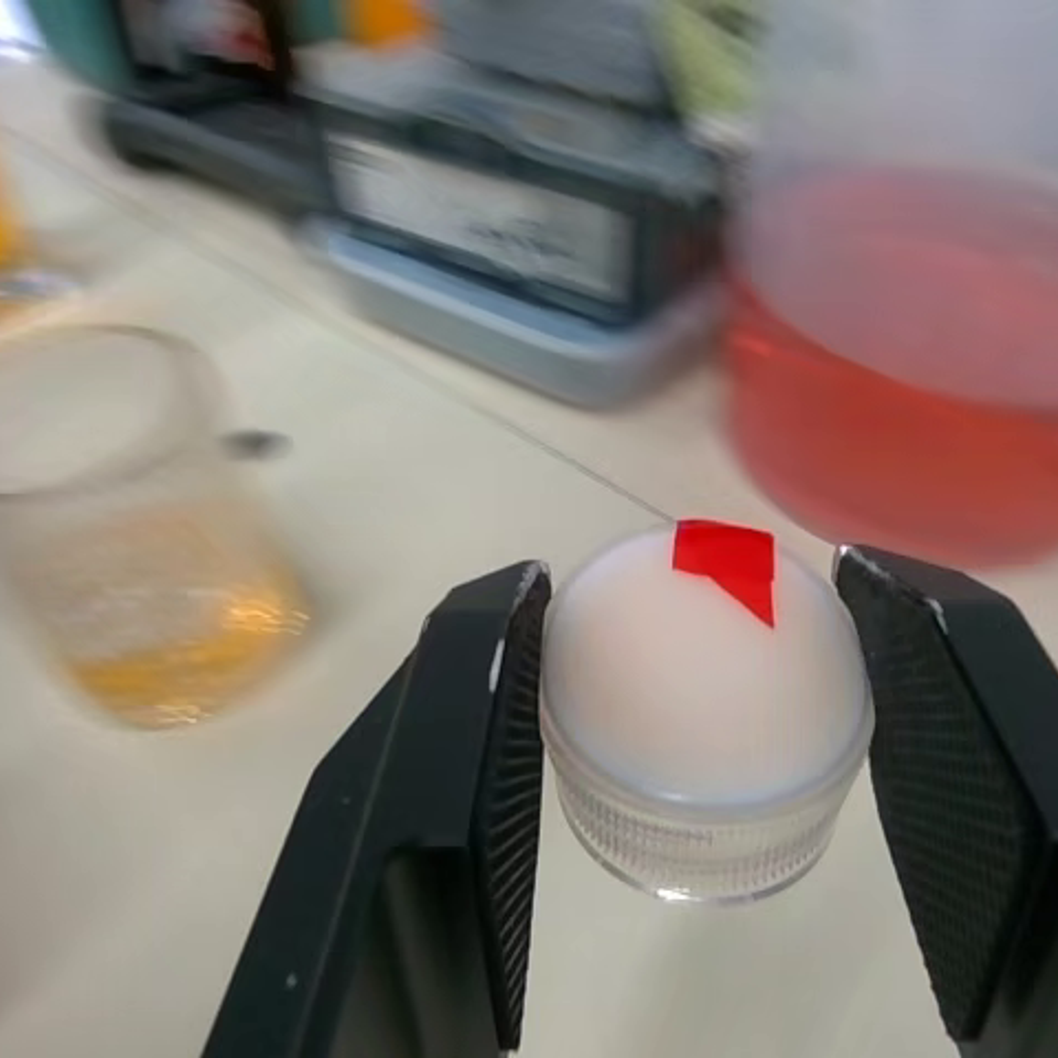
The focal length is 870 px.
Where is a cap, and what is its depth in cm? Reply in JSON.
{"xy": [704, 708], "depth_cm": 8.0}
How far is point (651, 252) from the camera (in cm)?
31.9
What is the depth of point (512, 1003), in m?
0.070
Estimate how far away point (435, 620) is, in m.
0.079
